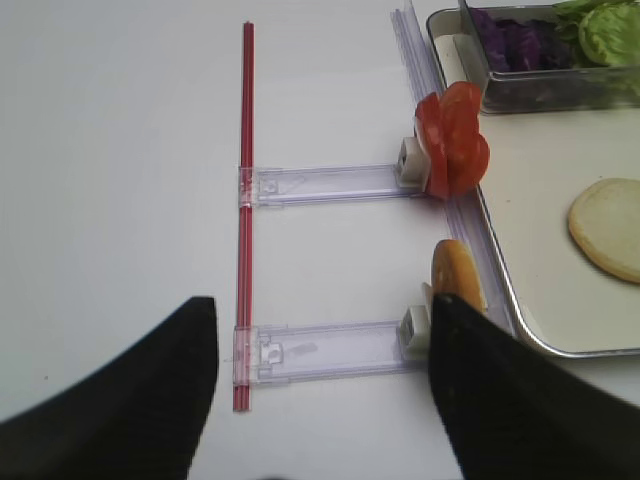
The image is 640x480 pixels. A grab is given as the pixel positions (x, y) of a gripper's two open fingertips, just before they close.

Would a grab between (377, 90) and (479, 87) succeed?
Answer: No

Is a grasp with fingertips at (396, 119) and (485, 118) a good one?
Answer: Yes

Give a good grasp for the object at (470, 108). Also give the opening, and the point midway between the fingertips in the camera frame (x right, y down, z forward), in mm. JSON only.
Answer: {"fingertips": [[381, 149], [492, 145]], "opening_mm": 89, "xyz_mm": [93, -56, 393]}

